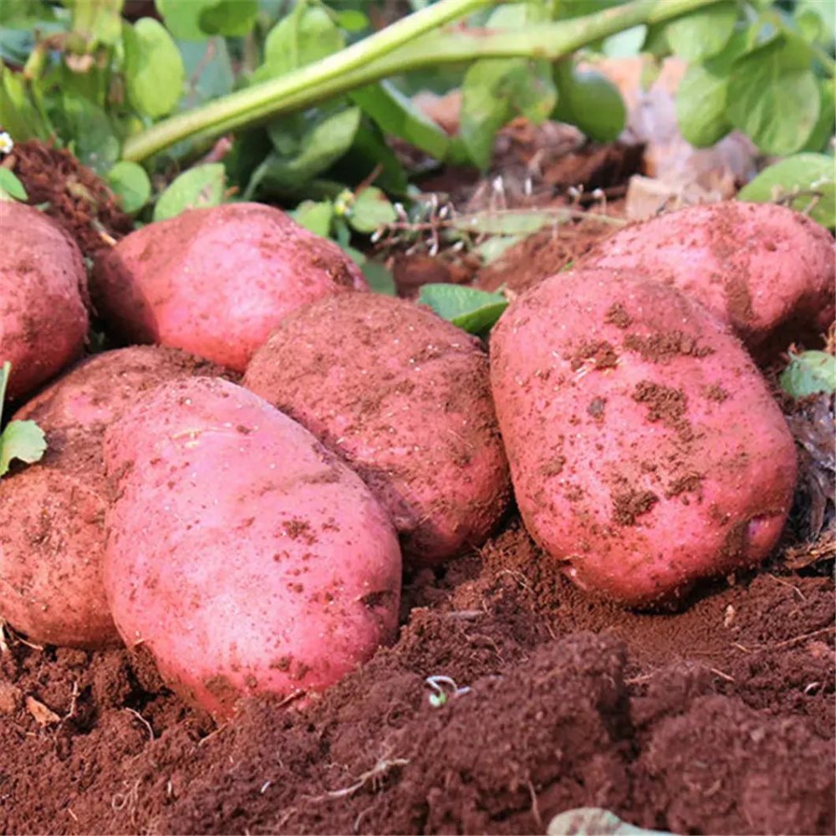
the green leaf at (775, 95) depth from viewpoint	84.1 centimeters
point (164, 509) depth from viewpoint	53.8 centimeters
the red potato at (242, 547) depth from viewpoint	52.6 centimeters
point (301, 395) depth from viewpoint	59.7 centimeters
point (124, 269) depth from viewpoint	67.4 centimeters
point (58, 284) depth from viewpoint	61.5 centimeters
